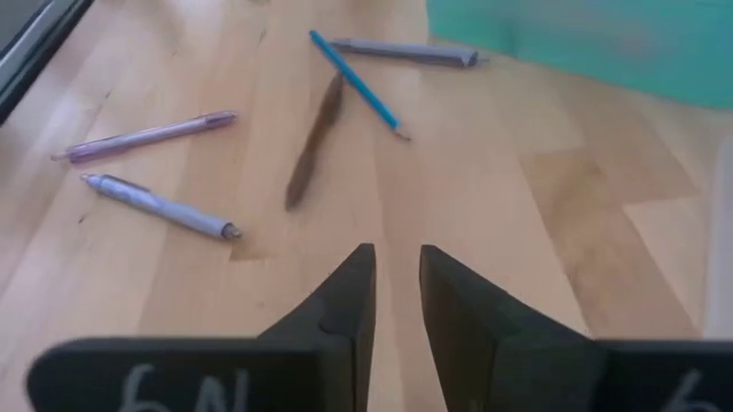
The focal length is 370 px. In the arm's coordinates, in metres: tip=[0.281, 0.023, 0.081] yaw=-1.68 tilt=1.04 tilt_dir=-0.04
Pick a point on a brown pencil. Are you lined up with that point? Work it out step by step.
Brown pencil: pixel (329, 110)
Spot straight below the gripper: (410, 360)
Error right in the image ≈ -0.050 m
Error up in the image ≈ 0.186 m
Image right, in the arm's axes = (cos(yaw), sin(yaw)) = (cos(-1.68), sin(-1.68)) = (-0.109, -0.994)
Image up, in the arm's axes = (-sin(yaw), cos(yaw)) = (0.994, -0.109)
Move = error right × image right + error up × image up = -0.050 × (-0.109, -0.994) + 0.186 × (0.994, -0.109) = (0.190, 0.029) m
New position = tip + move = (0.281, 0.023) + (0.190, 0.029) = (0.471, 0.052) m
Distance to move = √(0.190² + 0.029²) = 0.192 m
Lined up (within 0.02 m)? 0.192 ≥ 0.02, so no
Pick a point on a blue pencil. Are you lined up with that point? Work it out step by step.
Blue pencil: pixel (391, 119)
Spot straight below the gripper: (410, 360)
Error right in the image ≈ -0.002 m
Error up in the image ≈ 0.167 m
Image right, in the arm's axes = (cos(yaw), sin(yaw)) = (cos(-1.68), sin(-1.68)) = (-0.109, -0.994)
Image up, in the arm's axes = (-sin(yaw), cos(yaw)) = (0.994, -0.109)
Move = error right × image right + error up × image up = -0.002 × (-0.109, -0.994) + 0.167 × (0.994, -0.109) = (0.166, -0.016) m
New position = tip + move = (0.281, 0.023) + (0.166, -0.016) = (0.447, 0.007) m
Distance to move = √(0.166² + (-0.016)²) = 0.167 m
Lined up (within 0.02 m)? 0.167 ≥ 0.02, so no
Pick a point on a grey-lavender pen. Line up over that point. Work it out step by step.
Grey-lavender pen: pixel (116, 188)
Spot straight below the gripper: (410, 360)
Error right in the image ≈ -0.195 m
Error up in the image ≈ 0.115 m
Image right, in the arm's axes = (cos(yaw), sin(yaw)) = (cos(-1.68), sin(-1.68)) = (-0.109, -0.994)
Image up, in the arm's axes = (-sin(yaw), cos(yaw)) = (0.994, -0.109)
Move = error right × image right + error up × image up = -0.195 × (-0.109, -0.994) + 0.115 × (0.994, -0.109) = (0.136, 0.181) m
New position = tip + move = (0.281, 0.023) + (0.136, 0.181) = (0.417, 0.204) m
Distance to move = √(0.136² + 0.181²) = 0.226 m
Lined up before the move (within 0.02 m)? 0.226 ≥ 0.02, so no
